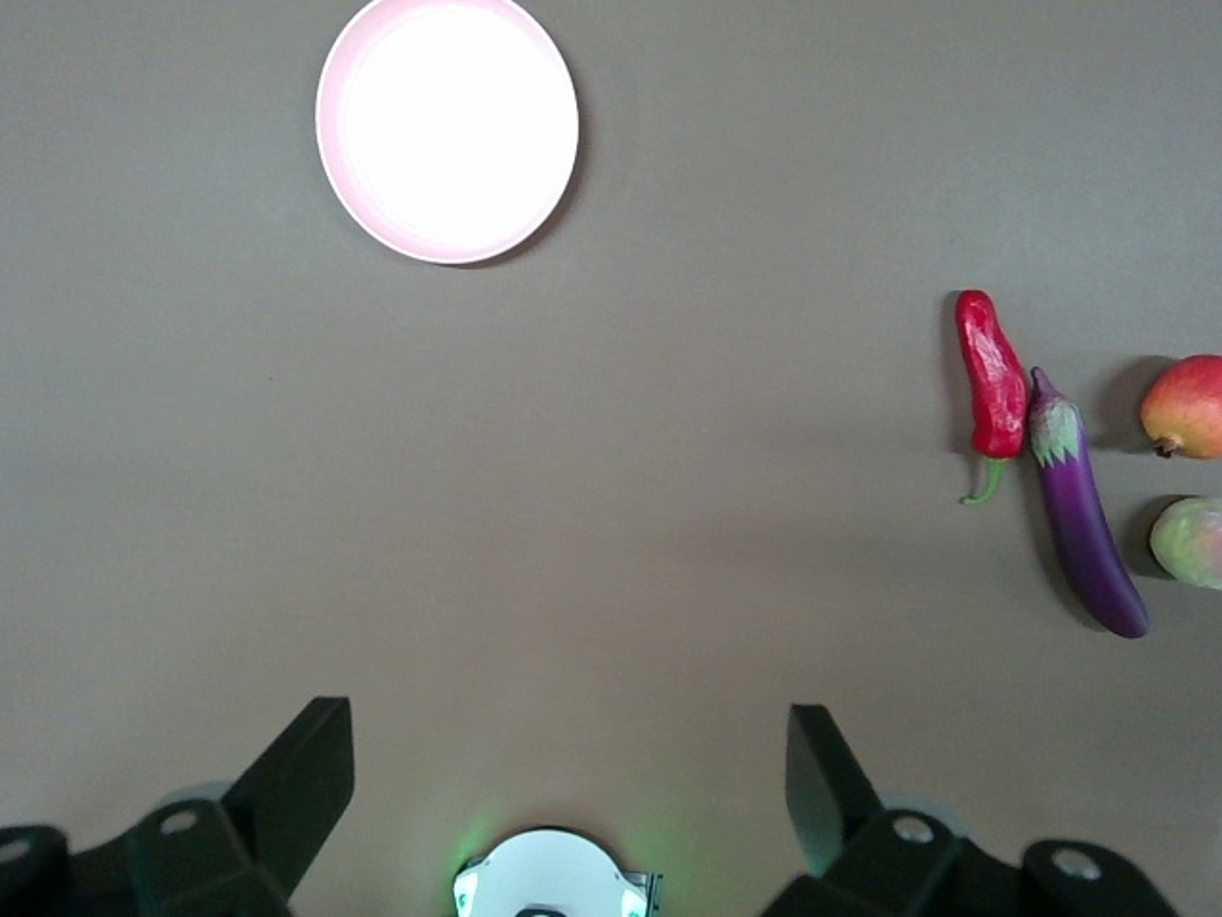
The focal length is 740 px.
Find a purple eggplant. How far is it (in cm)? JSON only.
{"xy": [1096, 574], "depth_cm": 60.1}
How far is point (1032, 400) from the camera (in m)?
0.593
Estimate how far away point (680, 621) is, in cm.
65.6
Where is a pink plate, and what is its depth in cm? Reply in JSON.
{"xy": [447, 100], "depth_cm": 56.1}
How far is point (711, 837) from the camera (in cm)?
70.4
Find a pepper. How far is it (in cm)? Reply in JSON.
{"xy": [995, 371], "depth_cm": 56.9}
